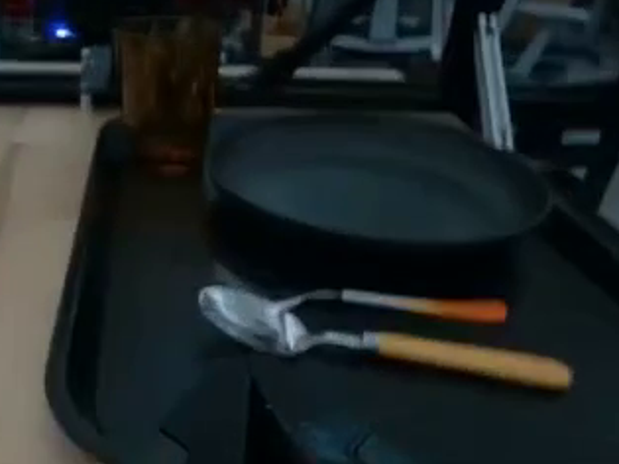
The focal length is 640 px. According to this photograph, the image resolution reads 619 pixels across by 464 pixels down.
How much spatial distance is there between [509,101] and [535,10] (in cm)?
198.9

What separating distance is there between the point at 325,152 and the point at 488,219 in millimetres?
165

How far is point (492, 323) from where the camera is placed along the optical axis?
39.1 centimetres

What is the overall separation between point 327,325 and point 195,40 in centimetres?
26.6

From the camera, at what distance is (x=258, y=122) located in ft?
1.935

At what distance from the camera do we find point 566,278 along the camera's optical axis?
17.78 inches

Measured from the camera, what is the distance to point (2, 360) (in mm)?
302

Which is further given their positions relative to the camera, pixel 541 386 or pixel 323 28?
pixel 323 28

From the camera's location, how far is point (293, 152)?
0.587 m

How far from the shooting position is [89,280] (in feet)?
1.188

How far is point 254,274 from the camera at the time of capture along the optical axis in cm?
40.9

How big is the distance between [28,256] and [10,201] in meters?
0.090

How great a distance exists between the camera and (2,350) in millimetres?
308

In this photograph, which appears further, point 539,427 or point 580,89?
point 580,89

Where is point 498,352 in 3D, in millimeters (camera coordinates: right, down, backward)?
(97, 64, -354)

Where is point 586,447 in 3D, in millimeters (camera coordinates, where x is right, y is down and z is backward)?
(124, 99, -309)

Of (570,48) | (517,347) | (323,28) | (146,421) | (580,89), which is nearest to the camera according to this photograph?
(146,421)
